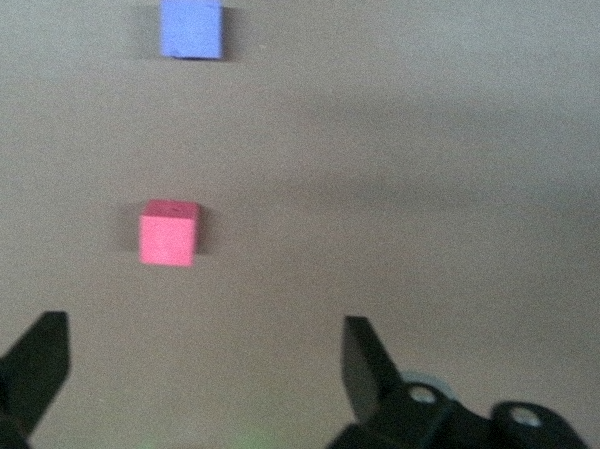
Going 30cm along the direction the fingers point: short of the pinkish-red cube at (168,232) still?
Yes.
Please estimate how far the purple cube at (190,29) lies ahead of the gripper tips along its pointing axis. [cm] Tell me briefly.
About 33.8cm along the axis.
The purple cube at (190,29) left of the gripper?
Yes.
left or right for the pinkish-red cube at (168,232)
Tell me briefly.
It's left for the pinkish-red cube at (168,232).
